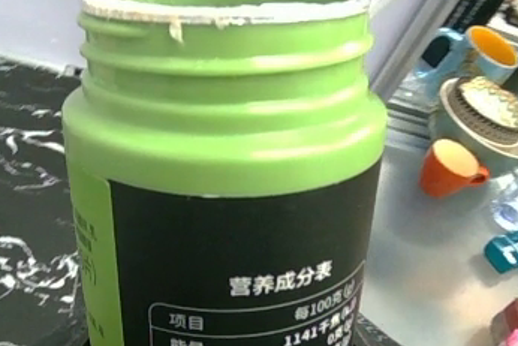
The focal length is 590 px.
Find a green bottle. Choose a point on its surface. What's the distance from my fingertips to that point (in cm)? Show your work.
Where the fingertips would meet: at (220, 310), depth: about 14.9 cm
Green bottle: at (223, 123), depth: about 7.2 cm
Forward = object depth - fingertip depth = 7.2 - 14.9 = -7.7 cm
Right of the fingertips: about 0.1 cm
Down from the fingertips: about -3.3 cm
Straight-line distance = sqrt(forward^2 + right^2 + down^2) = sqrt((-7.7)^2 + 0.1^2 + (-3.3)^2) = 8.4 cm
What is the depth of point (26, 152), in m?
0.565
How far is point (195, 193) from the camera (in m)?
0.074
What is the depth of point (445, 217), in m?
0.724
